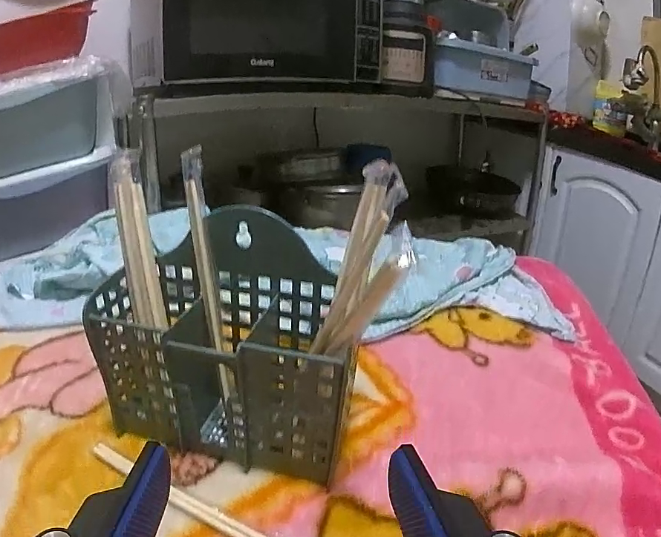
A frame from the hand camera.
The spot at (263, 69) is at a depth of 0.80 metres.
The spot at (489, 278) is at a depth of 0.58 metres.
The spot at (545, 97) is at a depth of 1.36 metres.
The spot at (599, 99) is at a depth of 1.52 metres.
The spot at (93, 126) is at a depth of 0.73 metres.
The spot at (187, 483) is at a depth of 0.27 metres.
